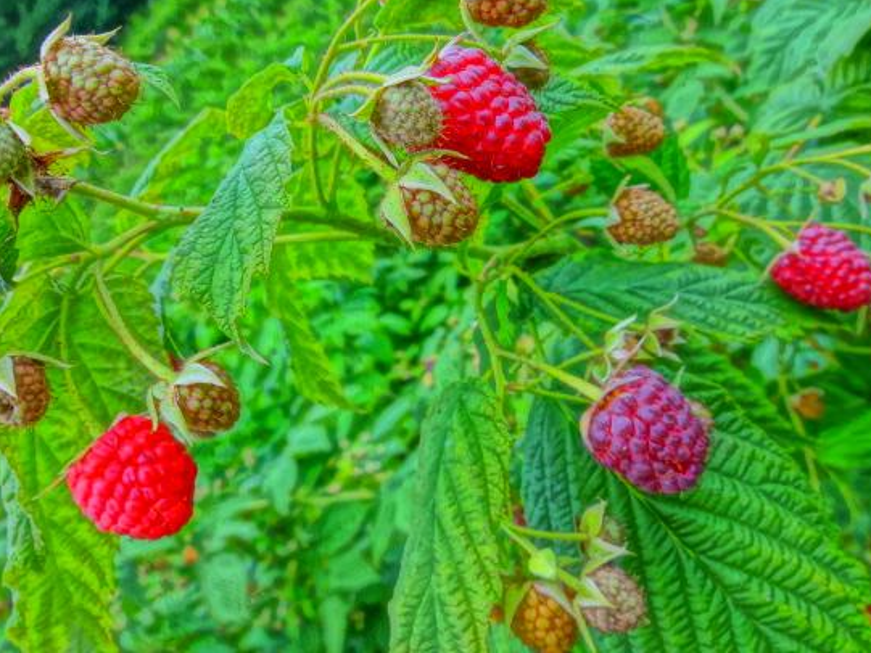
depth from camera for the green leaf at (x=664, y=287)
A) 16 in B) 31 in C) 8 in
C
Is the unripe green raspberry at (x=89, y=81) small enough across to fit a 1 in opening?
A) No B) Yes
B
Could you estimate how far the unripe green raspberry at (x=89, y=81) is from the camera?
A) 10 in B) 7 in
B
